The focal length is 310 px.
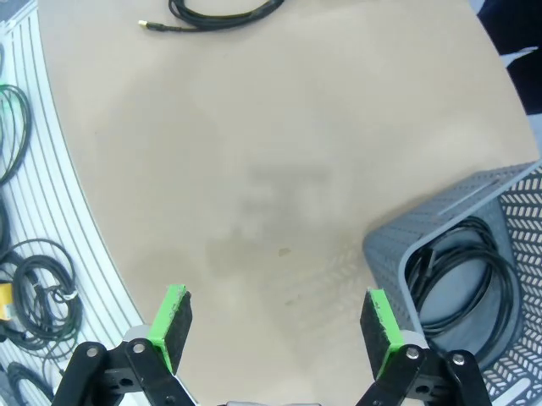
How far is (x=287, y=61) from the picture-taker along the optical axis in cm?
32.0

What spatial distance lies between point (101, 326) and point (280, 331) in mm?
367

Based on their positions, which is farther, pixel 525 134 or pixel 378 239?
pixel 525 134

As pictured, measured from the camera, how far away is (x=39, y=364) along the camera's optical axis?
0.493 meters

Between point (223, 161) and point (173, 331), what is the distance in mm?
243

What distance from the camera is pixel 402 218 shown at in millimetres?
310

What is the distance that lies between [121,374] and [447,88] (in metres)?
0.416

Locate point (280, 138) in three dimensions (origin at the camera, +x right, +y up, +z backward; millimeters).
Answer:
(11, 78, -325)

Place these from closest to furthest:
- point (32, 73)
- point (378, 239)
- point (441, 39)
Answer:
point (378, 239) < point (441, 39) < point (32, 73)

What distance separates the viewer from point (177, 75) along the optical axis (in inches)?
12.63

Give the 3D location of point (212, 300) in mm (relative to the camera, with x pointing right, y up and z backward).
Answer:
(-66, -103, -336)

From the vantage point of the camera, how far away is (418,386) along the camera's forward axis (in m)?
0.083

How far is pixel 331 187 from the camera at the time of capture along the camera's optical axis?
0.328 meters

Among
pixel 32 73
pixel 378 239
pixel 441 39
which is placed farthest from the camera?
pixel 32 73

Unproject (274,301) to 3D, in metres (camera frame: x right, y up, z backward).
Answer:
(0.005, -0.102, -0.336)

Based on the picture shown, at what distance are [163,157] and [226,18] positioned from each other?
17.7cm

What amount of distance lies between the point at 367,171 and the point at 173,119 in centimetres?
22.4

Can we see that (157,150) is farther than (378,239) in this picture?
Yes

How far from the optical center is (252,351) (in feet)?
1.114

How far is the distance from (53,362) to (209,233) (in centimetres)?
52.4

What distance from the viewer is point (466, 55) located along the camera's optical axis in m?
0.318

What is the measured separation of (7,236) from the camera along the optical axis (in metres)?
0.470

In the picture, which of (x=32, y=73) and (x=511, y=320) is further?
(x=32, y=73)
